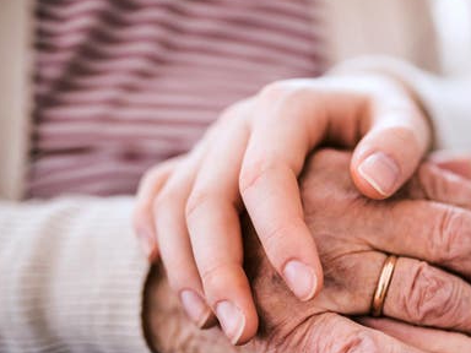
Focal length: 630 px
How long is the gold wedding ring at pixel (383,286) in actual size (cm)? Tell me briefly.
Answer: The estimated length of the gold wedding ring at pixel (383,286) is 2.1 cm.
